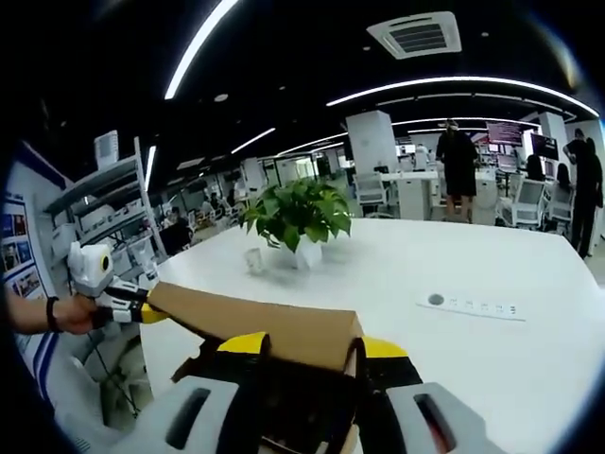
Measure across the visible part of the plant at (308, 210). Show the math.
Actual span ≈ 30.4 cm
Endpoints: (256, 228), (344, 198)
Span in pixels = sqrt((344 - 256)^2 + (228 - 198)^2) = 93 px
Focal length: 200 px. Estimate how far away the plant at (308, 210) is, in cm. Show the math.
Distance = focal length * actual span / span in pixels = 200 * 30.4 / 93 = 65.4 cm
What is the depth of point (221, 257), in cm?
100.1
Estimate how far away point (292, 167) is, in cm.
573.4
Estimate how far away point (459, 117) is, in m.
3.767
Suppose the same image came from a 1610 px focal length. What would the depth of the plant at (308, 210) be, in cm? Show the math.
Distance = focal length * actual span / span in pixels = 1610 * 30.4 / 93 = 526.3 cm
